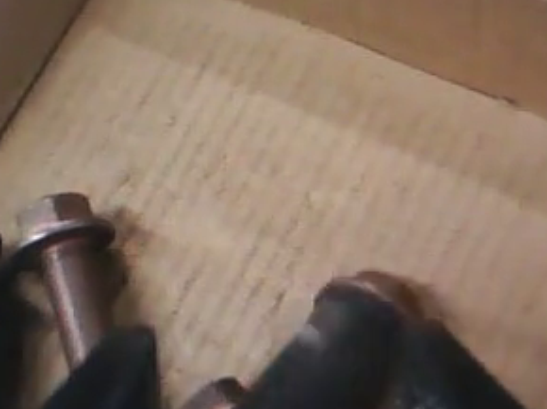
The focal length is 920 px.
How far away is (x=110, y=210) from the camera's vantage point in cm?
18.9

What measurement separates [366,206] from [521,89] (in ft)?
0.12

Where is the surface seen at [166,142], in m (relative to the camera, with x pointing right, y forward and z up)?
(-0.022, 0.191, 0.013)

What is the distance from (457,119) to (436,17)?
0.03 m

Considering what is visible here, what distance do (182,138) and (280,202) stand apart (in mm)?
26

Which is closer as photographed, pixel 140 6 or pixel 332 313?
pixel 332 313

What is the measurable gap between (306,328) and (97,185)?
2.52 inches

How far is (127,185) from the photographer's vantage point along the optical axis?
189mm

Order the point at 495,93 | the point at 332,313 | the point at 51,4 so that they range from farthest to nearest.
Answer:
the point at 51,4
the point at 495,93
the point at 332,313

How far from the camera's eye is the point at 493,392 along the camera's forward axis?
0.10 m

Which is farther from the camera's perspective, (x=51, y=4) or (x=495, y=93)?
(x=51, y=4)

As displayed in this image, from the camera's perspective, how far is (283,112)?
0.19 m

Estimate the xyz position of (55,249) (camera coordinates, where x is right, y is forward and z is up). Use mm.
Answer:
(-40, 172, -8)

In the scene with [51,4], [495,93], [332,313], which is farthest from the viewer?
[51,4]

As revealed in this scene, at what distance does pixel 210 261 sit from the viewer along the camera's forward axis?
181 millimetres

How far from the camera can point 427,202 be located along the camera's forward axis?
6.91 inches

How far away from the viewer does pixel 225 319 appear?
17.7cm

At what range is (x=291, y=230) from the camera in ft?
0.59

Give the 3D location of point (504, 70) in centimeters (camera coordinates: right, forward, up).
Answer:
(4.2, 16.5, 2.4)

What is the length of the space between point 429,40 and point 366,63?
19mm

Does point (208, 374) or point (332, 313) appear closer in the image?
point (332, 313)

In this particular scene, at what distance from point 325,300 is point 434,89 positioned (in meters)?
0.05

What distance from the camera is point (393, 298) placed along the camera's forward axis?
15.8cm
